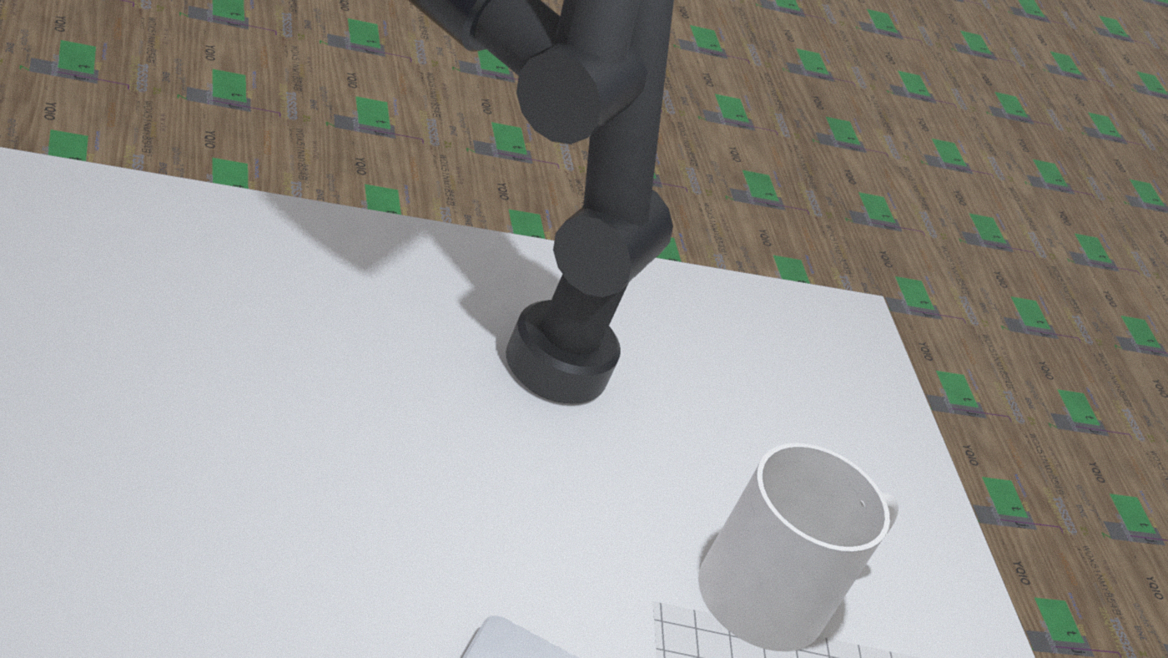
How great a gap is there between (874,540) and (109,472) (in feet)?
1.474

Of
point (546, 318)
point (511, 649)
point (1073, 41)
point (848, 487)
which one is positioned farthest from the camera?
point (1073, 41)

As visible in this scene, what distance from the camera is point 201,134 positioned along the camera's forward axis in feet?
8.345

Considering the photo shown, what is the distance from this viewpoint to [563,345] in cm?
116.0

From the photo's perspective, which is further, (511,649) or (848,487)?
(848,487)

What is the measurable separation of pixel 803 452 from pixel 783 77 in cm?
227.7

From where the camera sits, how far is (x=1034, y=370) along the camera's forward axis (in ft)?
9.242

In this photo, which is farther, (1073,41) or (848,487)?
(1073,41)

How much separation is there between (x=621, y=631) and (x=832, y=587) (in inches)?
5.07

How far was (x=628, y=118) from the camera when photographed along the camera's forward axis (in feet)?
3.478

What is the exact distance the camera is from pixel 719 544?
1073 millimetres

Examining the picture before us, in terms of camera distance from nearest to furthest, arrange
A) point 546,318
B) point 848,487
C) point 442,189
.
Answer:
point 848,487
point 546,318
point 442,189

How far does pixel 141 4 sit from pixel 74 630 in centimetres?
199.2

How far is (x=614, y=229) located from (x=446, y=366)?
16.2 centimetres

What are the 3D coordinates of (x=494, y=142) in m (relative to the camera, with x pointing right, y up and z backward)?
(-0.144, 0.299, -2.784)

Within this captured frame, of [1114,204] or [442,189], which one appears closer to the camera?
[442,189]

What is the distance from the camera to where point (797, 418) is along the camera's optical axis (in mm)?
1251

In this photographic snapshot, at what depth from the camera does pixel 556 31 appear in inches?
40.31

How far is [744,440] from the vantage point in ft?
3.979

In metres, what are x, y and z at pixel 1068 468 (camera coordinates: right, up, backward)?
(0.739, -0.213, -2.647)

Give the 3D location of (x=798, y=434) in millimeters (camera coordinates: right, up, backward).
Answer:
(153, -75, -1238)

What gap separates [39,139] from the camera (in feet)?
7.914

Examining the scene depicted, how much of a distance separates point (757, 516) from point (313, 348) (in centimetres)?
31.5
